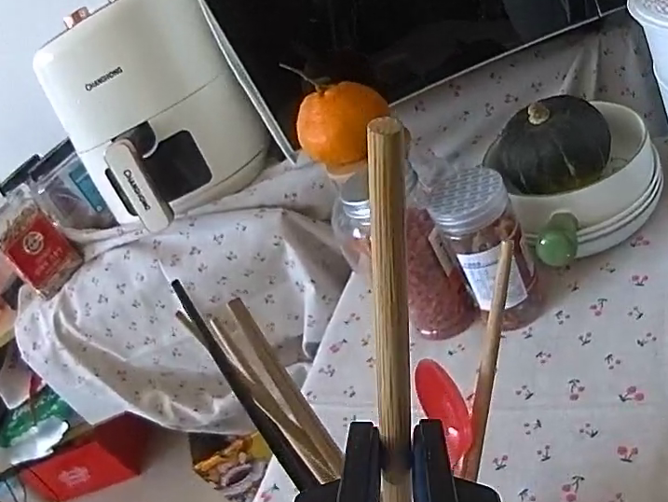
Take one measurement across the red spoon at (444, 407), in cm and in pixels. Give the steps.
True span: about 3.8 cm
Edge pixels: (421, 361), (467, 451)
Span in the image = sqrt((467 - 421)^2 + (451 - 361)^2) = 101 px
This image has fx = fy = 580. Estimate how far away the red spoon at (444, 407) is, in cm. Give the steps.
Depth = focal length * true span / span in the image = 580 * 3.8 / 101 = 21.8 cm
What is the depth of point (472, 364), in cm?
43.8
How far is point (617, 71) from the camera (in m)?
0.620
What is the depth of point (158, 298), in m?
0.675
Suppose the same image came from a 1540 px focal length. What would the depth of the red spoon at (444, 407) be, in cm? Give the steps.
Depth = focal length * true span / span in the image = 1540 * 3.8 / 101 = 57.9 cm
